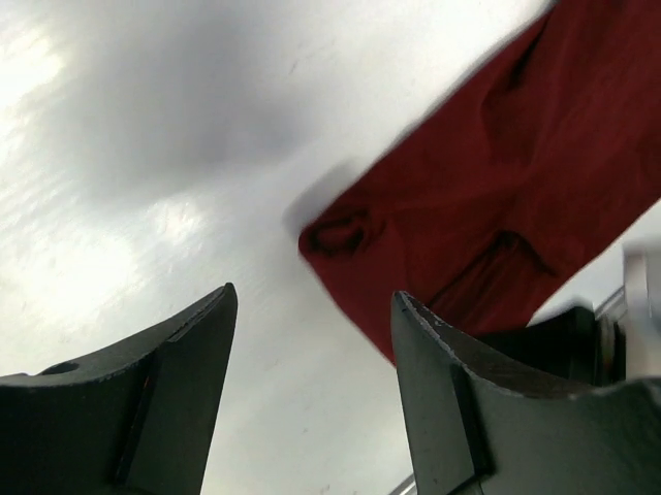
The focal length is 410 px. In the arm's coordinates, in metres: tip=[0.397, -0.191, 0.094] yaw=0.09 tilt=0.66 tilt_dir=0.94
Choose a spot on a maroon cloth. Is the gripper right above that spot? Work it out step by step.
Maroon cloth: pixel (527, 174)
Going straight down, the gripper lands at: (250, 229)
Gap right in the picture ≈ 0.197 m
Gap up in the picture ≈ 0.015 m
Picture right, in the arm's axes = (cos(yaw), sin(yaw)) = (cos(0.09), sin(0.09)) = (0.996, 0.090)
Picture up, in the arm's axes = (-sin(yaw), cos(yaw)) = (-0.090, 0.996)
Move = gap right × picture right + gap up × picture up = 0.197 × (0.996, 0.090) + 0.015 × (-0.090, 0.996) = (0.195, 0.033) m
Target = tip + move = (0.397, -0.191) + (0.195, 0.033) = (0.592, -0.158) m
Distance to move = √(0.195² + 0.033²) = 0.198 m
Lined up (within 0.02 m)? 0.198 ≥ 0.02, so no
